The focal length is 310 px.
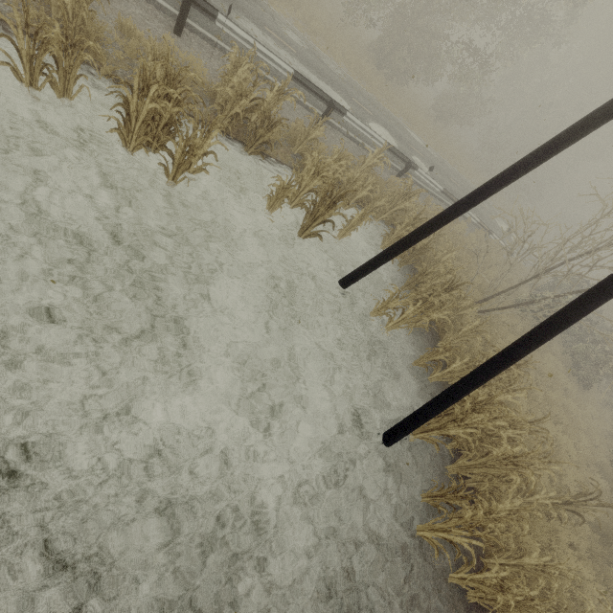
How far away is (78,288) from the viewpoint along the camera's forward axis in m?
4.28

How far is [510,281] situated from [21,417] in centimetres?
2121

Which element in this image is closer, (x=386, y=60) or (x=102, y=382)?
(x=102, y=382)

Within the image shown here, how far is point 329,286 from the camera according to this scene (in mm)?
7754

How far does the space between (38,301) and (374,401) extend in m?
6.06

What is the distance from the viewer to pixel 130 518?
347 cm

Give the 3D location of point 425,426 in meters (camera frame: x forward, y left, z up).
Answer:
(6.68, -2.60, -2.62)

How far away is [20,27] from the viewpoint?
14.4ft

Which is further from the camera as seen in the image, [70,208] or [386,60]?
[386,60]

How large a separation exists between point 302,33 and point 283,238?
15379 millimetres

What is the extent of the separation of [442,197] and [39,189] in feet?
60.6

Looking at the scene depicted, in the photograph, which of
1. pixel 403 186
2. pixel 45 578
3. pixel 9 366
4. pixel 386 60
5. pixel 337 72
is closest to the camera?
pixel 45 578

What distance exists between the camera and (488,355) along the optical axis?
27.2ft

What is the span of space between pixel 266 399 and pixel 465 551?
5231 millimetres

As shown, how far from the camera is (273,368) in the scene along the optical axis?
5.59 metres

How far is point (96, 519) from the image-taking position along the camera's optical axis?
3303 millimetres

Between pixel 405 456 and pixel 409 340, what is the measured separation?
3.29 metres

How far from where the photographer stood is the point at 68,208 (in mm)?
4734

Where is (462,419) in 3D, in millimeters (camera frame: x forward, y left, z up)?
(6113, -3104, -2245)

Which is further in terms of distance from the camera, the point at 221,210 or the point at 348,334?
the point at 348,334

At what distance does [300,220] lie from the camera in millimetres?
8398

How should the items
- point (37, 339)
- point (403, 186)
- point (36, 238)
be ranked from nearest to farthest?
point (37, 339)
point (36, 238)
point (403, 186)
